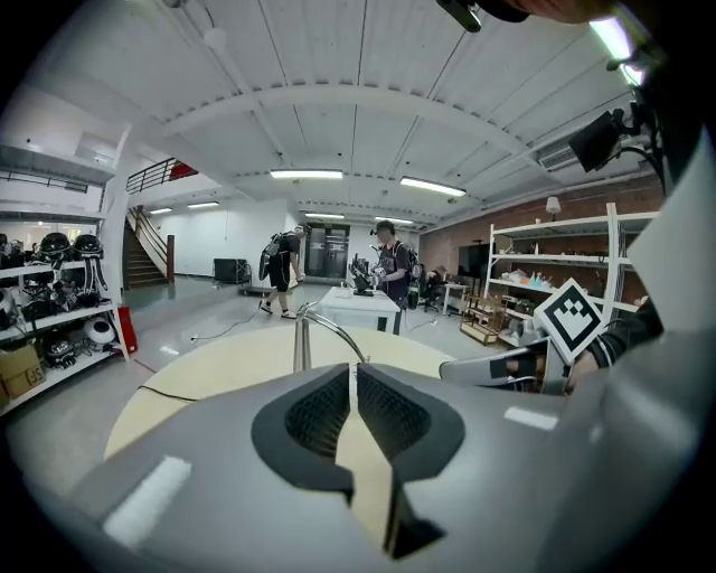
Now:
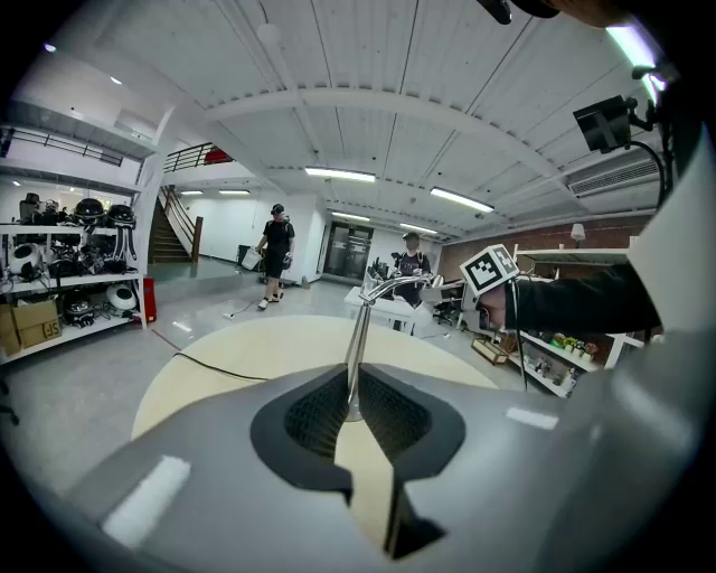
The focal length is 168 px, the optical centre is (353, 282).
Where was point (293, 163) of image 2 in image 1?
[259, 169]
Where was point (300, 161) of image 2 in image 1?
[265, 165]
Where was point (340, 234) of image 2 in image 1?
[317, 235]
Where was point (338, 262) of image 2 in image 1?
[318, 263]
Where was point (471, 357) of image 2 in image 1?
[461, 341]
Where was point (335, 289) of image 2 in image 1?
[319, 291]
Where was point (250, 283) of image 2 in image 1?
[230, 297]
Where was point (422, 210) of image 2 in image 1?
[395, 202]
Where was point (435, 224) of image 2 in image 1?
[410, 214]
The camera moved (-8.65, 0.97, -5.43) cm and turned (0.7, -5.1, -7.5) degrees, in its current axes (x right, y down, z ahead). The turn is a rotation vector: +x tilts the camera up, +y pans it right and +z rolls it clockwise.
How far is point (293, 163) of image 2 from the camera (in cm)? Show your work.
Same point in image 1: (259, 169)
Lens distortion: too large to triangulate
Estimated depth ≈ 313.2 cm
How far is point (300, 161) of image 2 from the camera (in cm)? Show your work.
Same point in image 1: (265, 165)
Lens distortion: too large to triangulate
Estimated depth ≈ 302.3 cm
